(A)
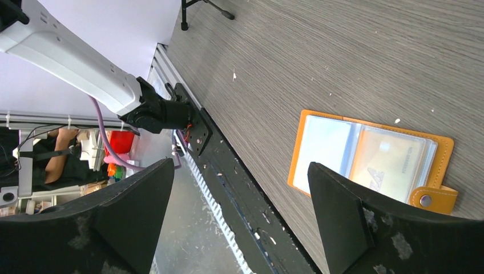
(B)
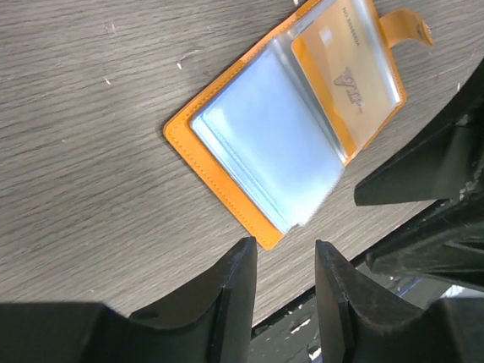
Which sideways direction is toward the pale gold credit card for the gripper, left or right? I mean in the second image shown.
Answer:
Right
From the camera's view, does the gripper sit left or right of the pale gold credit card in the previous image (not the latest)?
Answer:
Left
